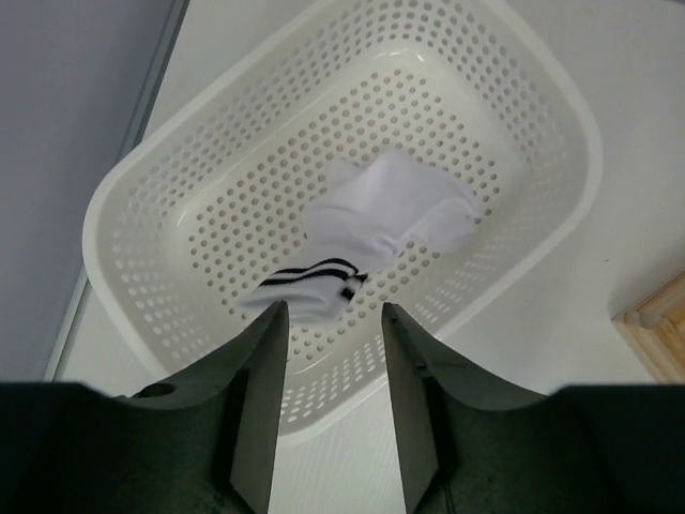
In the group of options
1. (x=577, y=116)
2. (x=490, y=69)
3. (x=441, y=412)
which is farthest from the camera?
(x=490, y=69)

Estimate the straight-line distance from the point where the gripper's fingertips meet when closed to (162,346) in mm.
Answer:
210

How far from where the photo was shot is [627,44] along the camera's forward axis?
37.5cm

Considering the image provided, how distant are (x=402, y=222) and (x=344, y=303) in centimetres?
8.9

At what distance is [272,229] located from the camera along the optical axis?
374mm

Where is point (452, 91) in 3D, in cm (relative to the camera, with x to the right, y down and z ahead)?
(9.6, -15.1, 36.9)

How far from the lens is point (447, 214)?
14.51 inches

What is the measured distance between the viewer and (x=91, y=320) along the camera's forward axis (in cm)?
38.4

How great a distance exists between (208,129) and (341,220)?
0.424 ft

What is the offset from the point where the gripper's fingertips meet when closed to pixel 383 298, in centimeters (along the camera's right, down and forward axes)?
(3.7, 1.4, 22.0)

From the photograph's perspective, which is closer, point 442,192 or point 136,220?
point 136,220

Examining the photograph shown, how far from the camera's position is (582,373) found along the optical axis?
0.36 m

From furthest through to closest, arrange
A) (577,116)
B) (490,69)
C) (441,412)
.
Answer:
(490,69), (577,116), (441,412)

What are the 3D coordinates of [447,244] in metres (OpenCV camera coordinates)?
(0.092, -0.014, 0.369)

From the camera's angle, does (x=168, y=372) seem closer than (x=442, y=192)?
Yes

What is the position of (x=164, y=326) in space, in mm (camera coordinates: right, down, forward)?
(-141, 51, 326)

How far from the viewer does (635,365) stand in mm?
362

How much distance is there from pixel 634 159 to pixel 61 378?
0.56m

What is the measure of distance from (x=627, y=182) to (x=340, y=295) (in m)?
0.28

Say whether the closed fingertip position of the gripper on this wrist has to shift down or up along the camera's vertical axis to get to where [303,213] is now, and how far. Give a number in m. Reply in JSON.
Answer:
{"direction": "up", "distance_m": 0.061}

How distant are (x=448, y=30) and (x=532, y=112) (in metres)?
0.10

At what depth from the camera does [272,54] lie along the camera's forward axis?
0.30m

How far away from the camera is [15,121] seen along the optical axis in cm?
31.4

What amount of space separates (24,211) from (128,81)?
0.16 m

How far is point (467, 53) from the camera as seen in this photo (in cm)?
34.0

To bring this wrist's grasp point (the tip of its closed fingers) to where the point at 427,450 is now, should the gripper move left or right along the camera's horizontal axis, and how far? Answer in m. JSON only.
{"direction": "right", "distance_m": 0.017}
